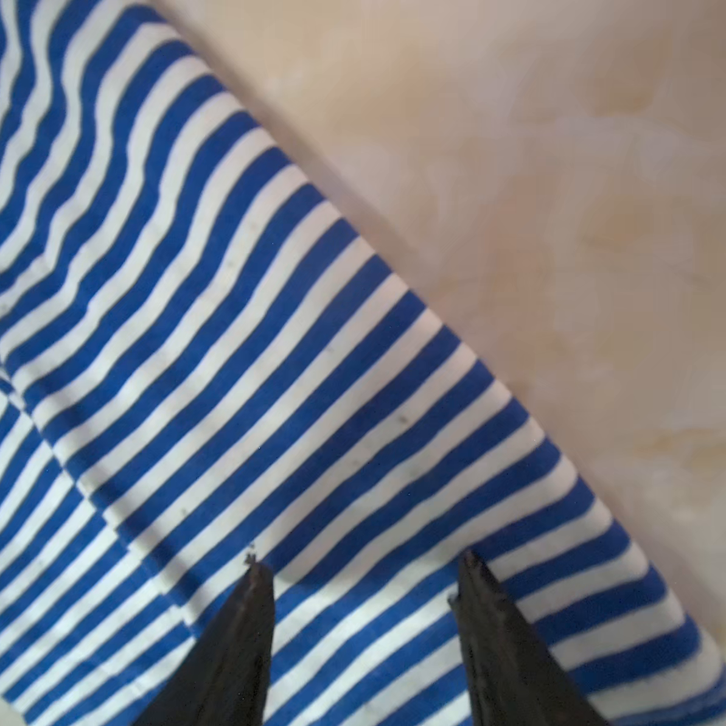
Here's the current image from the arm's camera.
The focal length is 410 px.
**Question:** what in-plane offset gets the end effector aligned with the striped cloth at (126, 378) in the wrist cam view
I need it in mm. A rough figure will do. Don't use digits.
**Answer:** Left sixty-one millimetres; up thirty-seven millimetres

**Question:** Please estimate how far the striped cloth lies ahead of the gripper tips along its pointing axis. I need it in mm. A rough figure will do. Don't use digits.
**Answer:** Twenty-six millimetres

